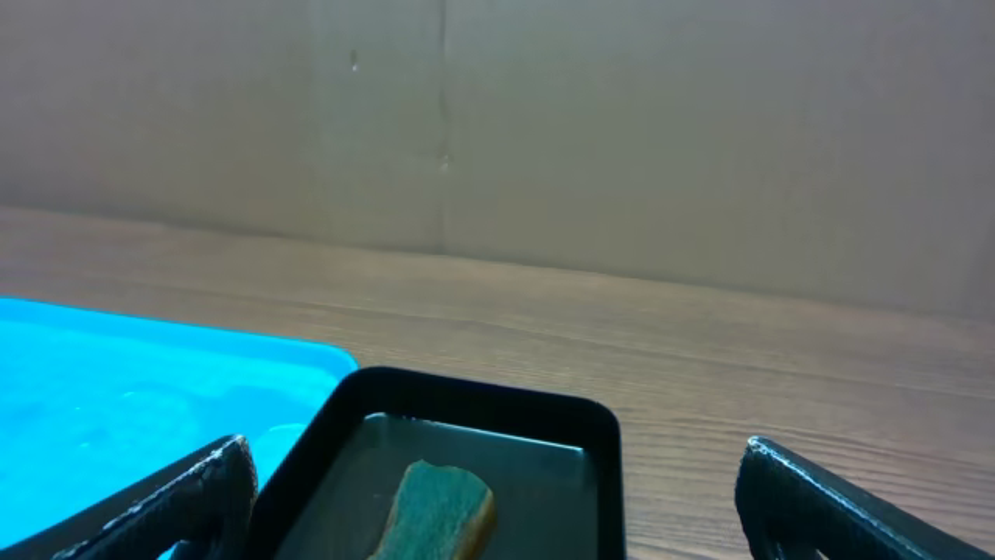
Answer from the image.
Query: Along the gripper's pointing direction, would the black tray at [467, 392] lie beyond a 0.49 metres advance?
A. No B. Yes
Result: A
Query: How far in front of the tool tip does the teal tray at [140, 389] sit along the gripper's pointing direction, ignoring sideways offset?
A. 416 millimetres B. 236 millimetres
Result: B
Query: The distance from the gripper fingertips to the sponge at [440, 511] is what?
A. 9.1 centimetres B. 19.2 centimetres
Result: B
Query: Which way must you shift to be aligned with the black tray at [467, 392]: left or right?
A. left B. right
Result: A
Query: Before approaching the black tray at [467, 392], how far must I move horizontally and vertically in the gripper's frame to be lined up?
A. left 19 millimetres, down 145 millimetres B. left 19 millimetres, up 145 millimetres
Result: A
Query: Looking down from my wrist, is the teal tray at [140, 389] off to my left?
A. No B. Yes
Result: B
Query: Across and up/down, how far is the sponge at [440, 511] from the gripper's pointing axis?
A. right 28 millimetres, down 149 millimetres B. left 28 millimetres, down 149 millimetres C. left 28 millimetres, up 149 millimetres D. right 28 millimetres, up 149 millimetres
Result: B
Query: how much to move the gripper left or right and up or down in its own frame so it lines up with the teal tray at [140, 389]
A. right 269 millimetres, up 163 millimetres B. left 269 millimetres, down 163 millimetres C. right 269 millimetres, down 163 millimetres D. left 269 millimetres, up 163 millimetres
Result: B
